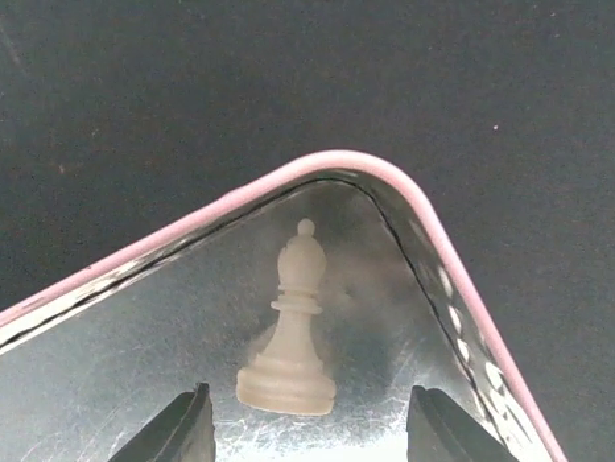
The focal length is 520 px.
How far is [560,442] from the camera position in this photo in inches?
4.53

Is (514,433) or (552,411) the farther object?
(552,411)

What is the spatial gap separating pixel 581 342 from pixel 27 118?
134mm

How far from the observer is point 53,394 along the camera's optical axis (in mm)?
113

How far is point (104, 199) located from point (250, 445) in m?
0.06

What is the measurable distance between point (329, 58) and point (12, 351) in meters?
0.10

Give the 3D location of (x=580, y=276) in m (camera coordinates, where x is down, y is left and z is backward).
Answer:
(0.010, -0.060, -0.115)

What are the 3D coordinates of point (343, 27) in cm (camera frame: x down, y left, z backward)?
(-4.5, -0.8, -11.4)

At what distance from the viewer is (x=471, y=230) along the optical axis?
0.376ft

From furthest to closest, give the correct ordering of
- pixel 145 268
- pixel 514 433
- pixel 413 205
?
pixel 145 268
pixel 514 433
pixel 413 205

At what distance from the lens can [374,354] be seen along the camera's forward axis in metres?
0.11

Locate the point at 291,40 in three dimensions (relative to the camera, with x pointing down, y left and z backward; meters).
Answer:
(-0.042, 0.004, -0.115)

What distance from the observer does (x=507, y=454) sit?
0.217ft

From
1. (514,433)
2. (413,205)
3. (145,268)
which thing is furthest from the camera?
(145,268)

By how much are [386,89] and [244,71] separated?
0.03 m

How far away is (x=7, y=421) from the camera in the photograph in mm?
114

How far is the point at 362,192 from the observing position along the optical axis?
0.11m

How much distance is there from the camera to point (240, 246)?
0.370 ft

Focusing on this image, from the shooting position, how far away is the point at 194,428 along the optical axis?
79mm

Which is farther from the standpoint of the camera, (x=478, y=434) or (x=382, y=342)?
(x=382, y=342)

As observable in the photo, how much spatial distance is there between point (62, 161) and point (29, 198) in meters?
0.01

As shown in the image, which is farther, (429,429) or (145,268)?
(145,268)

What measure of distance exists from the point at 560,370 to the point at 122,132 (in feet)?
0.36
